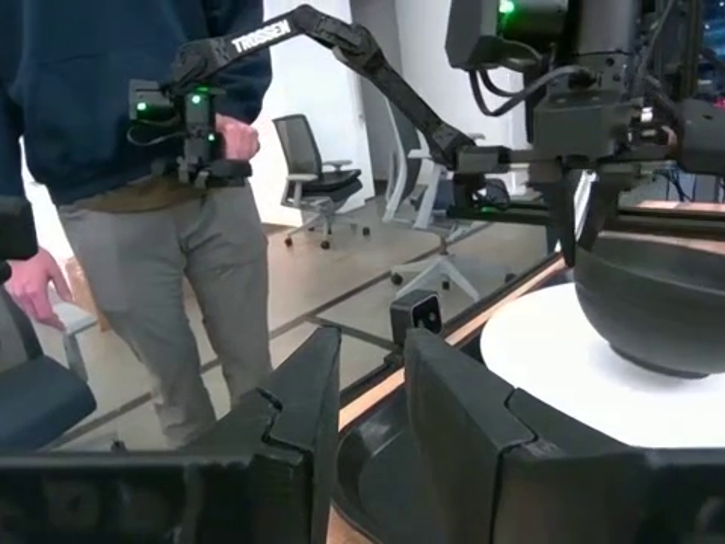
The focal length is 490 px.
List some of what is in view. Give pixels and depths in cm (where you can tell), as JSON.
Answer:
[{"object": "person", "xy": [142, 182]}, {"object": "white plate", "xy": [565, 378], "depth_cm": 40.7}]

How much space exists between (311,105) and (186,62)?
3.130 metres

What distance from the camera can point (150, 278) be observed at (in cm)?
84.6

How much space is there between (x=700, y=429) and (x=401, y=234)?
3.125 meters

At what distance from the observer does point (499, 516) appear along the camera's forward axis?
0.062m

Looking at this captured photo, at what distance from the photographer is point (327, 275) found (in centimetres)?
292.0

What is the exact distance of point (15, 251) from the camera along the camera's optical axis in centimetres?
34.3

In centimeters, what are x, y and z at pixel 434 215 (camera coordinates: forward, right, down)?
(236.2, 33.6, -26.9)

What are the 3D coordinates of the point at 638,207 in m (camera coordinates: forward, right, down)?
(0.759, 0.414, -0.097)

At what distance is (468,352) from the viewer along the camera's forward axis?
464mm

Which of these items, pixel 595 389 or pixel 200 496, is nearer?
pixel 200 496

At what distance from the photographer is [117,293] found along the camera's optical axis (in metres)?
0.832

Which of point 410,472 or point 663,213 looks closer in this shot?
point 410,472

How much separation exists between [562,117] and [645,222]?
43.8 centimetres

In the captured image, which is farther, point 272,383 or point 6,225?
point 6,225

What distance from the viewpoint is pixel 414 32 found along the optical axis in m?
3.635

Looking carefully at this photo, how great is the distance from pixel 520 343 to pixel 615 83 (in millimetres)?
227

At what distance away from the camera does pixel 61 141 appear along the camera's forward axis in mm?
650
